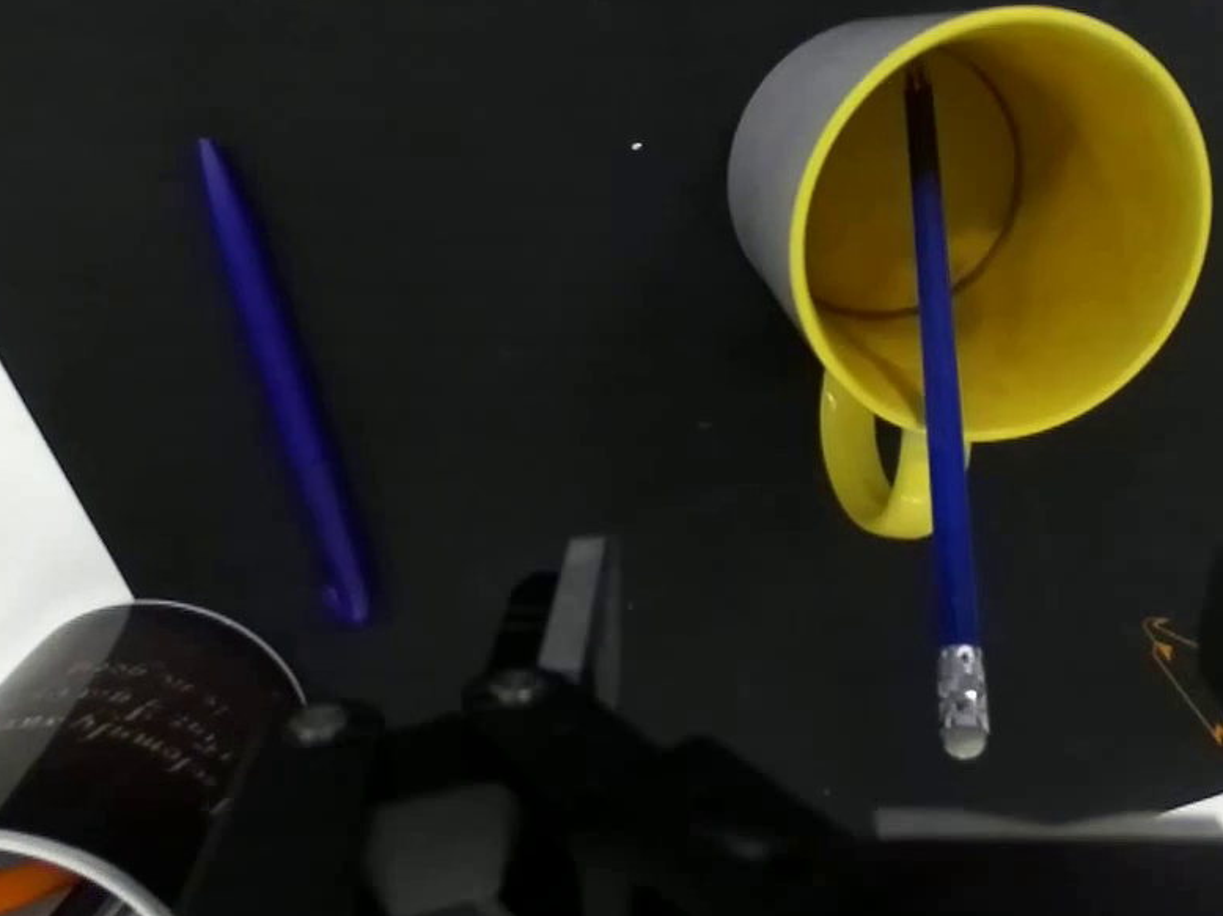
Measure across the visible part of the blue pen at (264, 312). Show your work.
True span ≈ 13.9 cm
Edges: (213, 142), (359, 626)
Span in the image = √((359 - 213)² + (626 - 142)²) = 506 px
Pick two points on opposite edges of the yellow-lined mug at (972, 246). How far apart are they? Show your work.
True span ≈ 8.2 cm
Edges: (789, 315), (1206, 159)
Span in the image = √((1206 - 789)² + (315 - 159)²) = 445 px
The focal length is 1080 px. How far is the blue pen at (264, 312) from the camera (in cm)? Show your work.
Distance = focal length · true span / span in the image = 1080 · 13.9 / 506 = 29.7 cm
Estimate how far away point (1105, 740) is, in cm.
36.7
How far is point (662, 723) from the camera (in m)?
0.347
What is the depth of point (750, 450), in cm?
31.6
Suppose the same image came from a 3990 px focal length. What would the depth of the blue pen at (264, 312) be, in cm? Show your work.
Distance = focal length · true span / span in the image = 3990 · 13.9 / 506 = 109.6 cm
